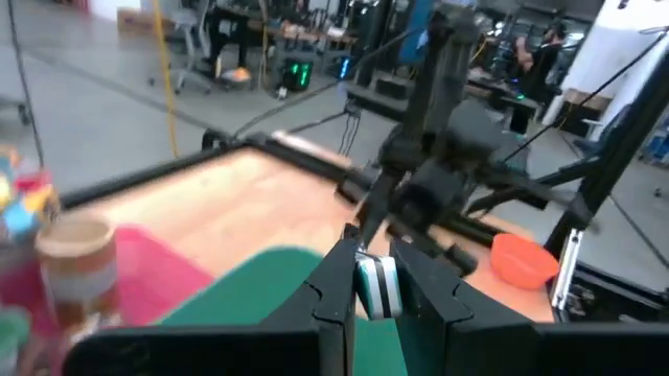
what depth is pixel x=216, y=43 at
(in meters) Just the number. 4.221
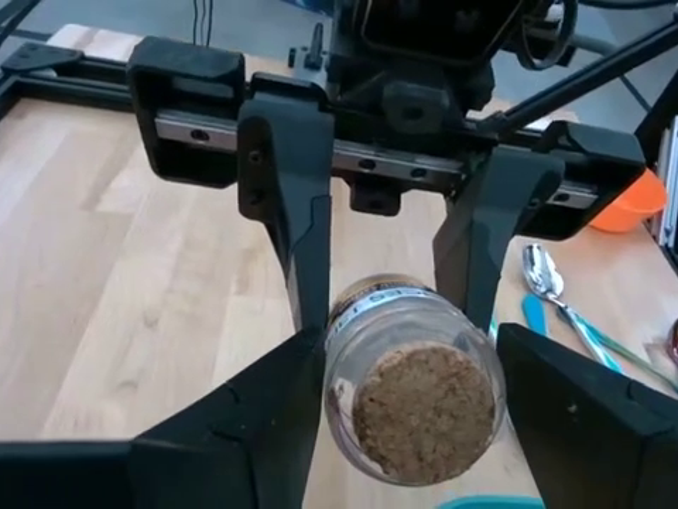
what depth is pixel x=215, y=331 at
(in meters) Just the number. 0.355
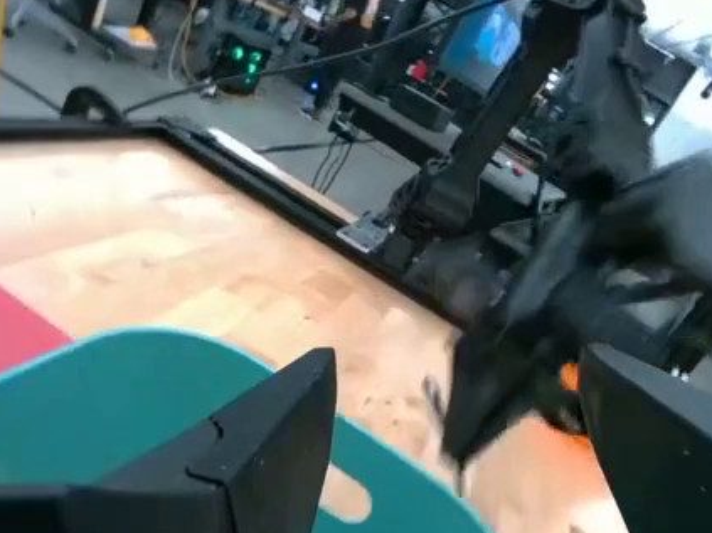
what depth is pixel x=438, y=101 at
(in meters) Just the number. 1.144
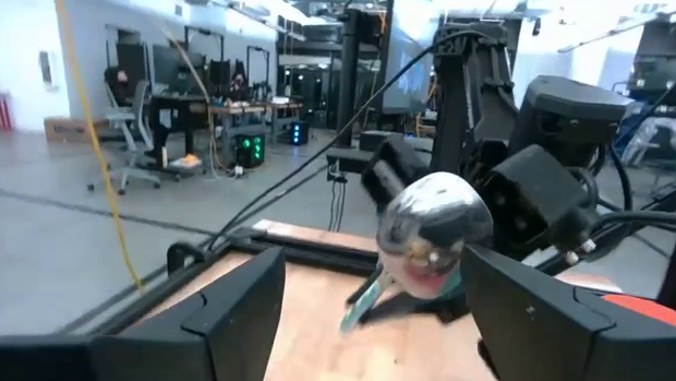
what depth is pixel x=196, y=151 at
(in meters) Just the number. 4.788
